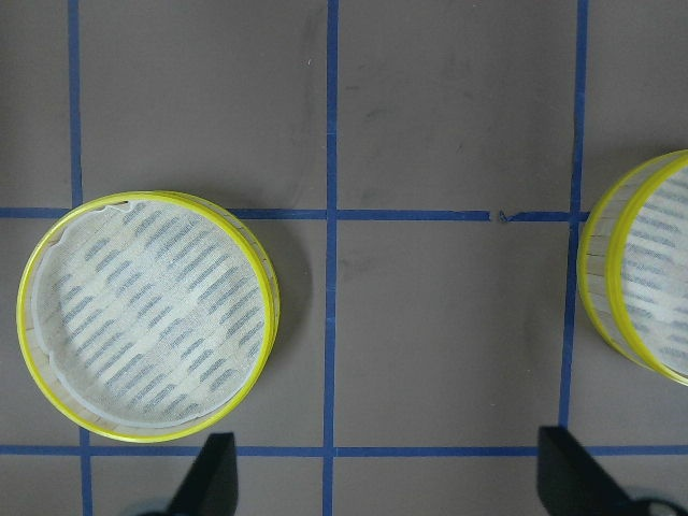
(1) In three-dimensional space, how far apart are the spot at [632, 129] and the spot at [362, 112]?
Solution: 262 millimetres
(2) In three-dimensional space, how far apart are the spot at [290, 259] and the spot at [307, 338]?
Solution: 80 millimetres
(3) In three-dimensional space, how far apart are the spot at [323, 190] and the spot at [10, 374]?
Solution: 361 millimetres
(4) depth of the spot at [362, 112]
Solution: 474 millimetres
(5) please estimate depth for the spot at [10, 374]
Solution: 491 millimetres
